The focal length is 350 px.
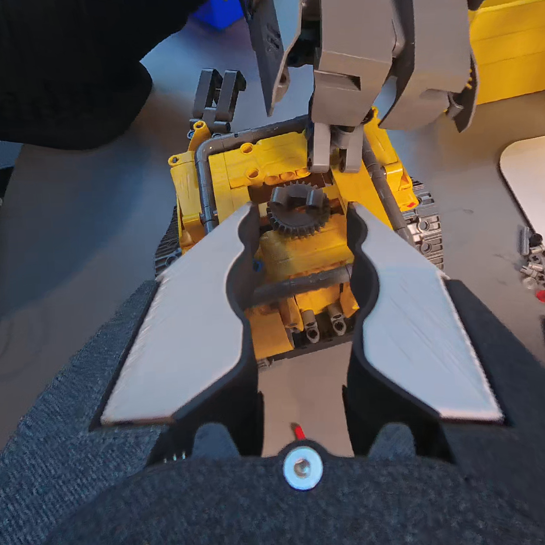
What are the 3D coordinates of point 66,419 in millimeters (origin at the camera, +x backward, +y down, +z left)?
(-68, 25, 35)

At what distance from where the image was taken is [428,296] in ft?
0.280

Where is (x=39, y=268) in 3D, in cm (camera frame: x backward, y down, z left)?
(-30.9, -0.7, 18.5)

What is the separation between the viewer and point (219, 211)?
16.6 centimetres

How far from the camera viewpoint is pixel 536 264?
236mm

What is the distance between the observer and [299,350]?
0.226 m

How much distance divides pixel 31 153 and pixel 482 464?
43.5 centimetres

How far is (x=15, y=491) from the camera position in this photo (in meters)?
0.060

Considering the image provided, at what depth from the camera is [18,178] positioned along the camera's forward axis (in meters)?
0.353

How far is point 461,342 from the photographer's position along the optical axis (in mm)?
74

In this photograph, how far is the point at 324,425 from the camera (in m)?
0.227

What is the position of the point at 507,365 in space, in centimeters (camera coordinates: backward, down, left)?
(-6.9, 1.8, -4.8)

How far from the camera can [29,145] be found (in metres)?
0.369
